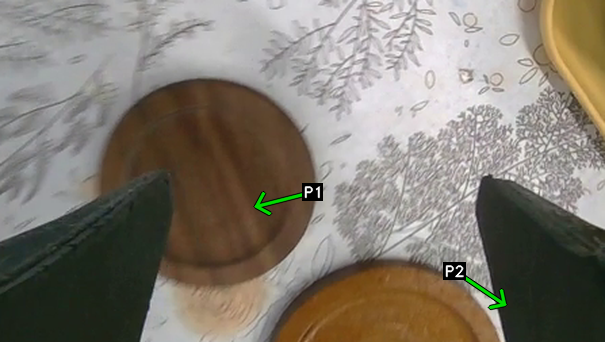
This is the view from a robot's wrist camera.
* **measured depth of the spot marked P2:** 131 mm.
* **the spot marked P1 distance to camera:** 250 mm.
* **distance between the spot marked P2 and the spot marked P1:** 136 mm.
